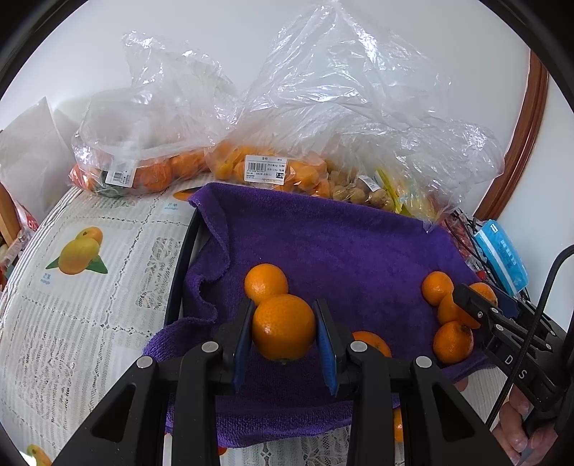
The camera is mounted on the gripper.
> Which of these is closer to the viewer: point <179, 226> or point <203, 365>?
Point <203, 365>.
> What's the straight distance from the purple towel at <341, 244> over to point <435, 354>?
~15.8 cm.
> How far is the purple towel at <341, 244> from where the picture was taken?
~24.2 cm.
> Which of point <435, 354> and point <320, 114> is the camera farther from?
Point <320, 114>.
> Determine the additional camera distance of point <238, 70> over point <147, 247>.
~8.1 cm.
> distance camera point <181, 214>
~22.1 cm.
